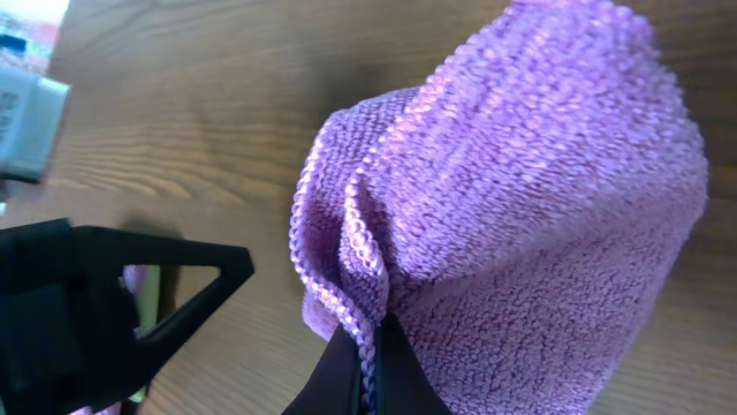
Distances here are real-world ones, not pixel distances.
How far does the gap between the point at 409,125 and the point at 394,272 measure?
37 millimetres

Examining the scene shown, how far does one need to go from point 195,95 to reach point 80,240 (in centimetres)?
28.1

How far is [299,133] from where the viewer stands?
287 millimetres

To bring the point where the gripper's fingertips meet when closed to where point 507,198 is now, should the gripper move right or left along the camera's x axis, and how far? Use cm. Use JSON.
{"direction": "right", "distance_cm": 3.8}

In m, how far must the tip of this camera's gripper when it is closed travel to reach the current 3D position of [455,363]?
0.034

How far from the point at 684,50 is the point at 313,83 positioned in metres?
0.223

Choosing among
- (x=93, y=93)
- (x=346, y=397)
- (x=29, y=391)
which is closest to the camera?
(x=346, y=397)

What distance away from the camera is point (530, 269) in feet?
0.360

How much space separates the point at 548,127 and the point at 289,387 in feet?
0.743

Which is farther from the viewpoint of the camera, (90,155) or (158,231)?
(90,155)

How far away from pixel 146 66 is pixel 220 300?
387 mm

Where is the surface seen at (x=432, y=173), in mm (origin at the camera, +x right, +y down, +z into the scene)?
(17, -8, 96)

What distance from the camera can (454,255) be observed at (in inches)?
3.77

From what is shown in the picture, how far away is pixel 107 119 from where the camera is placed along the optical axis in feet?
1.550

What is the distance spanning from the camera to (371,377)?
7.0cm

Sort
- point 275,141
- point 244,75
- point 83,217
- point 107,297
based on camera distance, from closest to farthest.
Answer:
point 107,297 < point 275,141 < point 244,75 < point 83,217

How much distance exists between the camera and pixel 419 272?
94mm

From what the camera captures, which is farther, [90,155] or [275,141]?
[90,155]

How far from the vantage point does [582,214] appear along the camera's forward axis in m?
0.106

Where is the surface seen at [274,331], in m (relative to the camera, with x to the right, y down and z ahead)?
(-0.063, 0.088, 0.261)

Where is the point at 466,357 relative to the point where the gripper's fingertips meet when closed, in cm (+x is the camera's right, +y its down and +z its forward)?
(3.1, 1.1, 1.6)

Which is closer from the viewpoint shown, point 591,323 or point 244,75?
point 591,323

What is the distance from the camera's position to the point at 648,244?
0.114 metres

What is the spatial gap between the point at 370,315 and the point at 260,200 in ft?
0.742

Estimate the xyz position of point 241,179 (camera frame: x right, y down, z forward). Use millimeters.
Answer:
(-103, -22, 312)

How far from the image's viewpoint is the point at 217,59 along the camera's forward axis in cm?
36.8

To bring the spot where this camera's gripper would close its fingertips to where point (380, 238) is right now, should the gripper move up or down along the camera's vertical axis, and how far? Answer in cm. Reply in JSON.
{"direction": "up", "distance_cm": 2.7}
